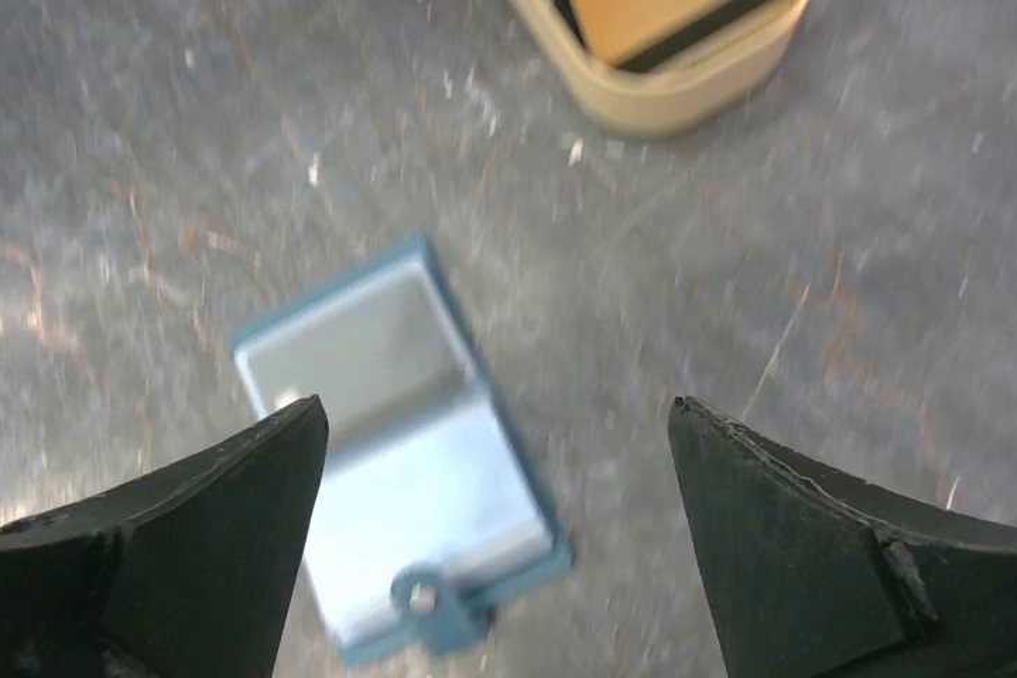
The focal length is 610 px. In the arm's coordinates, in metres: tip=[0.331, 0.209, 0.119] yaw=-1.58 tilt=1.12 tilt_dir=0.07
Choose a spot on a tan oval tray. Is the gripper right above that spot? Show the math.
Tan oval tray: pixel (649, 105)
Going straight down, the gripper lands at: (538, 440)
Error right in the picture ≈ 0.049 m
Error up in the picture ≈ 0.129 m
Picture right, in the arm's axes = (cos(yaw), sin(yaw)) = (cos(-1.58), sin(-1.58)) = (-0.009, -1.000)
Picture up, in the arm's axes = (-sin(yaw), cos(yaw)) = (1.000, -0.009)
Move = error right × picture right + error up × picture up = 0.049 × (-0.009, -1.000) + 0.129 × (1.000, -0.009) = (0.129, -0.050) m
Target = tip + move = (0.331, 0.209) + (0.129, -0.050) = (0.460, 0.159) m
Distance to move = √(0.129² + (-0.050)²) = 0.138 m
Lined up (within 0.02 m)? 0.138 ≥ 0.02, so no
